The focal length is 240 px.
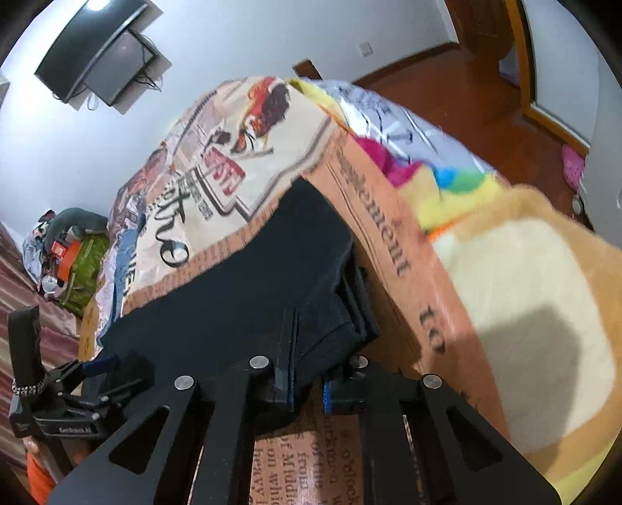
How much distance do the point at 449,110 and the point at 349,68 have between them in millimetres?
734

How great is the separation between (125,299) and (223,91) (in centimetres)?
49.6

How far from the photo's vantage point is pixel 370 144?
0.677ft

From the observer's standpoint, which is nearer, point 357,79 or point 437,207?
point 437,207

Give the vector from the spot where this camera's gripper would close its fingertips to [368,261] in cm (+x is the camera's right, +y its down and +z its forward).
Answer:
(3.8, -3.4, 1.5)

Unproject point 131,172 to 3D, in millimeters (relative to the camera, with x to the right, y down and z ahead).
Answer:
(-1134, -563, 1217)

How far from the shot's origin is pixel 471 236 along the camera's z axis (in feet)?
0.35

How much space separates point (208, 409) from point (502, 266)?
0.470ft

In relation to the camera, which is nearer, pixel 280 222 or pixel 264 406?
pixel 264 406

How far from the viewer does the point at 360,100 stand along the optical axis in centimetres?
27.2

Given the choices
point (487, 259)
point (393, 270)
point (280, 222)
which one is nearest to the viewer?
point (487, 259)

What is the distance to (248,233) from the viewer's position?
0.856 ft

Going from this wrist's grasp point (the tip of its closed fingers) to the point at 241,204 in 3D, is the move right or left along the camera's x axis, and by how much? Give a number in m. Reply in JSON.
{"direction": "left", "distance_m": 0.077}

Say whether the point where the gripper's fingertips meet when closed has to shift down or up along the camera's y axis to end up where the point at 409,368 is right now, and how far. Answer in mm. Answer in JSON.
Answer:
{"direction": "down", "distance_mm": 20}

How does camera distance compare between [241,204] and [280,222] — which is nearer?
[280,222]

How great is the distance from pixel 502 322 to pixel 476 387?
0.111ft

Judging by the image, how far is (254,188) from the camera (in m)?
0.28

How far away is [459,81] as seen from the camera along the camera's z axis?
2.873 ft

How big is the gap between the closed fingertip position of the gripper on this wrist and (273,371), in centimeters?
5.4

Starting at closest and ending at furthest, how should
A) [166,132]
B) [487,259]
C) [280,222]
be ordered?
[487,259], [280,222], [166,132]

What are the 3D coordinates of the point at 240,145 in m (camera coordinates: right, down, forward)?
(-0.110, -0.195, 0.376)

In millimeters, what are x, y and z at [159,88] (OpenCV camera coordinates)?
(-817, -955, 918)

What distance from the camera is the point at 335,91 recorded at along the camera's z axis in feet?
1.00

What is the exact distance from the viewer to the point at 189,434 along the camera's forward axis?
5.0 cm

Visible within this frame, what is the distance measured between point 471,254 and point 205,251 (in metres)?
0.28

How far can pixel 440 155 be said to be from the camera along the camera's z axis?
204 millimetres

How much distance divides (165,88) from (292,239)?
1428 mm
